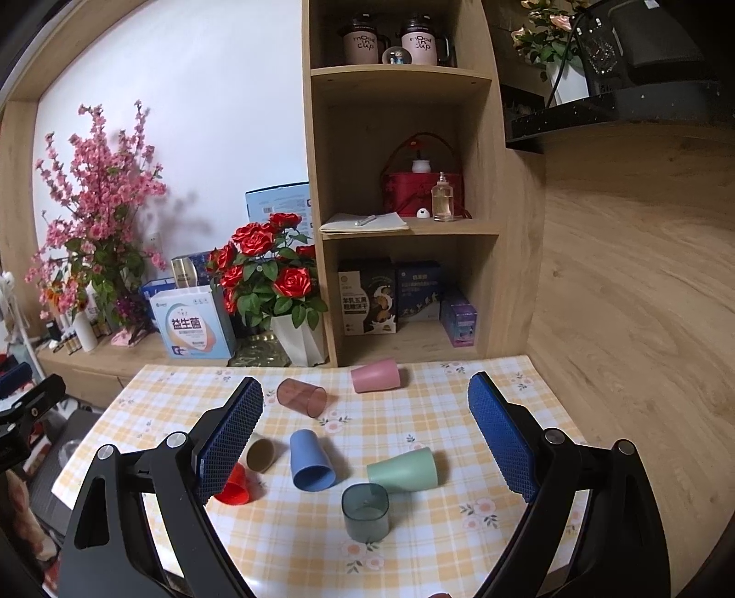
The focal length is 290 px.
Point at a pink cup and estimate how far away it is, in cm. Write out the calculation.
Pixel: (381, 374)
Edge pixels: (352, 381), (398, 372)
Size in the image = √((398 − 352)² + (381 − 372)²) = 47 px
True size ≈ 10.5 cm
Depth = focal length × true size ÷ size in the image = 290 × 10.5 ÷ 47 = 64.8 cm
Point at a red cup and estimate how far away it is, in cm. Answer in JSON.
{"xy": [235, 493], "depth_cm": 37.5}
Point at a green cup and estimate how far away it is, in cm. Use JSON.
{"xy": [409, 472], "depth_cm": 37.2}
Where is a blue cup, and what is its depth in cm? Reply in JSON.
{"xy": [304, 455], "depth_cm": 40.5}
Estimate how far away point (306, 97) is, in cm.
47.0
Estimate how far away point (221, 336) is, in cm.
80.9
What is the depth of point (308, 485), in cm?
40.7
